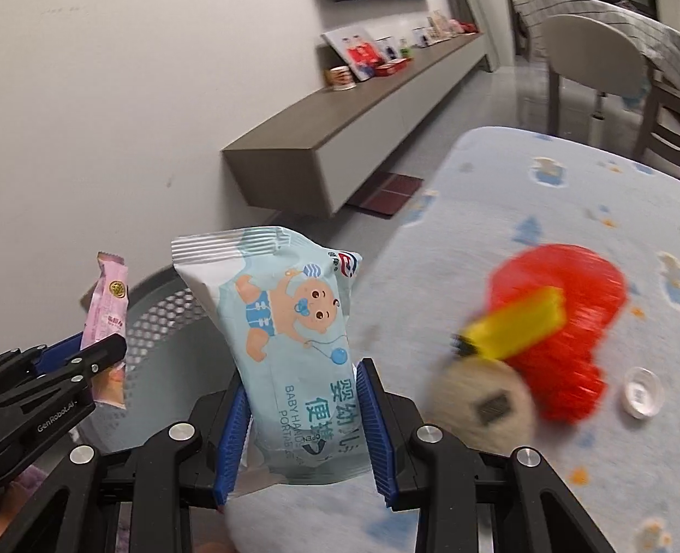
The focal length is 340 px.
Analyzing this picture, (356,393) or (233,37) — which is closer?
(356,393)

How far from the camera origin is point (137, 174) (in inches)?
26.78

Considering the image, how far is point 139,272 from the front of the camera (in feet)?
2.44

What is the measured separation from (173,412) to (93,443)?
21.1cm

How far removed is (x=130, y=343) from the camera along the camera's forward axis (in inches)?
14.50

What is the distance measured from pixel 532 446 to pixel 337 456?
0.17 meters

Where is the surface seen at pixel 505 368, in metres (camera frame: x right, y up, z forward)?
(0.106, -0.056, 0.188)

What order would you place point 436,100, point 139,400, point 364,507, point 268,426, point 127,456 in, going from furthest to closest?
point 436,100, point 139,400, point 364,507, point 268,426, point 127,456

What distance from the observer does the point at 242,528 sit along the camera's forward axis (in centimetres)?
17.8

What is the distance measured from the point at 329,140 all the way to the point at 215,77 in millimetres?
392

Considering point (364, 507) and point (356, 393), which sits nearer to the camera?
point (356, 393)

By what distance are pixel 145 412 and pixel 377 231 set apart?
0.87 m

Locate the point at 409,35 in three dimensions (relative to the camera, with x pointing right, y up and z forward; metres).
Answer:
(0.464, 1.468, 1.632)

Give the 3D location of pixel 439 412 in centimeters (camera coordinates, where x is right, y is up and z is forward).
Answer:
(6.1, -8.0, 18.4)

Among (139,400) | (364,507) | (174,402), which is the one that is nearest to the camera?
(364,507)

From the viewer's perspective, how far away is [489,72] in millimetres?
2446

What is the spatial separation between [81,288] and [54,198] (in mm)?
223

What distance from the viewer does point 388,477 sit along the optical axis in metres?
0.07

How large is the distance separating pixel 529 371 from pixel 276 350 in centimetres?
19.0

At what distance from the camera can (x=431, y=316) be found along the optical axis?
281 millimetres

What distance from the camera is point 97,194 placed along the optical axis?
1.981 ft

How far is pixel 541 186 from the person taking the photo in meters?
0.38

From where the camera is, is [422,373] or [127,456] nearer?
[127,456]
